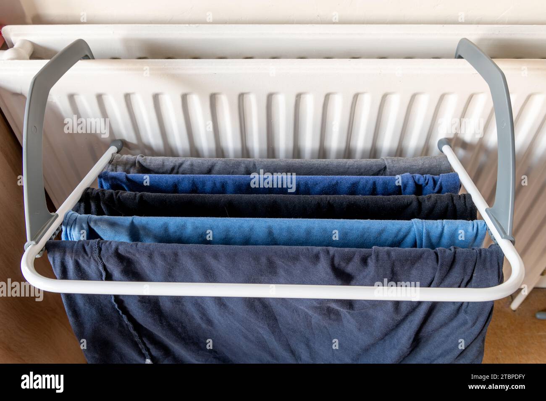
The grey plastic rack hook located at [36, 137] sits 57.8 cm from the camera.
The additional distance from the camera to the point at [435, 138], beyond the clothes drying rack located at [51, 222], is 16.4 cm.
Of the pair the light blue garment located at [275, 231] and the point at [272, 104], the one farther out is the point at [272, 104].
The distance from the camera to the navy blue garment located at [275, 315] comes out to 59.1 cm.
From the viewpoint of this photo, the white rack bar is 52.2 cm away.
From where the picture was taken, the point at [493, 265] is about 54.2 cm away.
Relative to the camera, the point at [519, 16] sits at a depth of 71.1 cm.
The estimated distance from the navy blue garment located at [275, 315] to the grey plastic rack hook located at [36, 137] is 33.7 cm.
